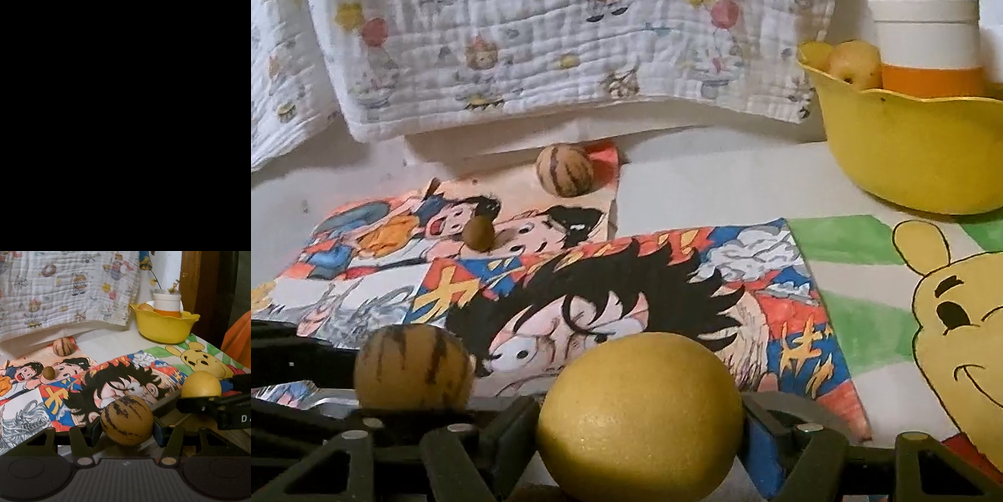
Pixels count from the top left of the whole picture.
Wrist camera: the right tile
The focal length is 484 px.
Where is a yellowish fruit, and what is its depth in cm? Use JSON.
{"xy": [853, 61], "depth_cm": 30.6}
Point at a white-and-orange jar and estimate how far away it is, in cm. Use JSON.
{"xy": [927, 38], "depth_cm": 23.5}
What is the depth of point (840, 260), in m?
0.276
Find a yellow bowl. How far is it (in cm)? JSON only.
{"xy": [927, 156], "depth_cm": 25.0}
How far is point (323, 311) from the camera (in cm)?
34.2
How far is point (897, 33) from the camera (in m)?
0.249
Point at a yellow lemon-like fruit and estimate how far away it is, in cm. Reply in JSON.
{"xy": [640, 430], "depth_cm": 11.1}
